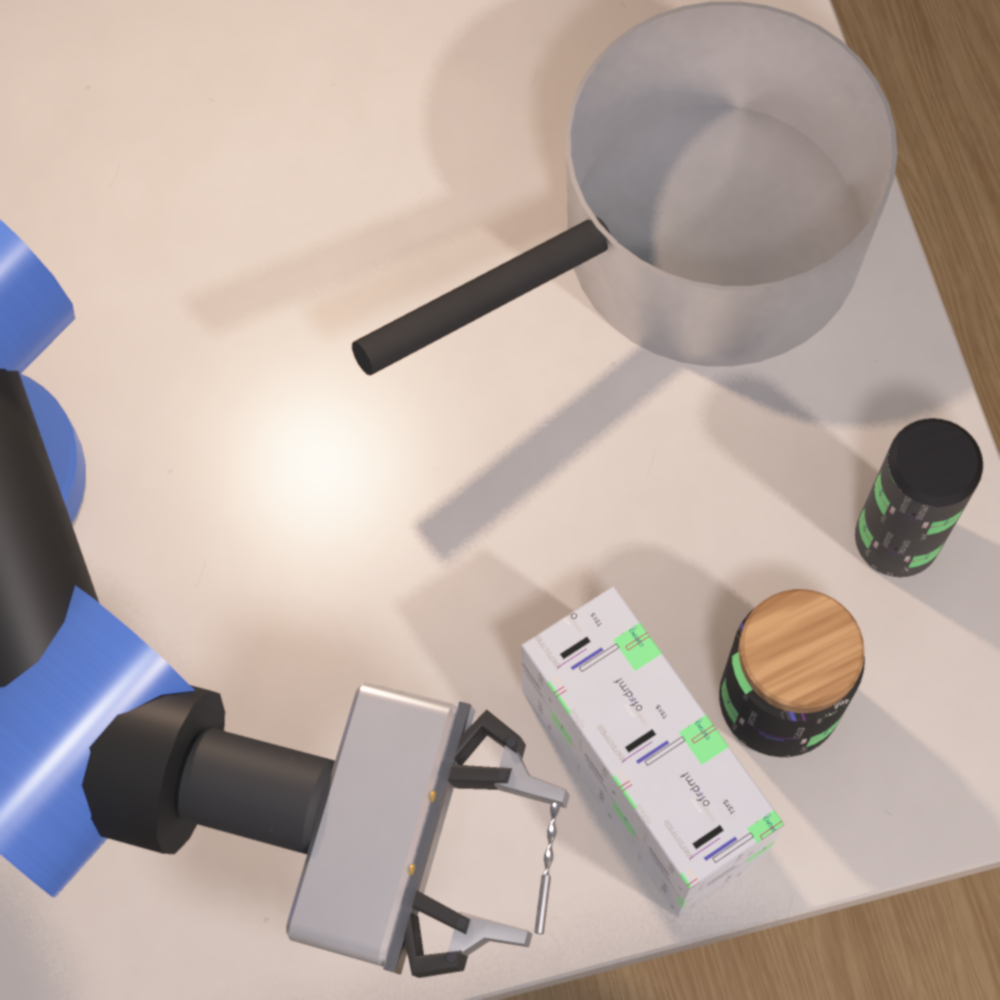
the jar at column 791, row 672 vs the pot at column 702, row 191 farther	The pot.
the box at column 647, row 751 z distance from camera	110.4 cm.
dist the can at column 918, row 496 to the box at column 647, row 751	20.6 cm.
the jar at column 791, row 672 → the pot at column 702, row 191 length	37.6 cm.
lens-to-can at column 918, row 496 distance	111.7 cm.
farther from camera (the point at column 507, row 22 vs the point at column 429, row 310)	The point at column 507, row 22.
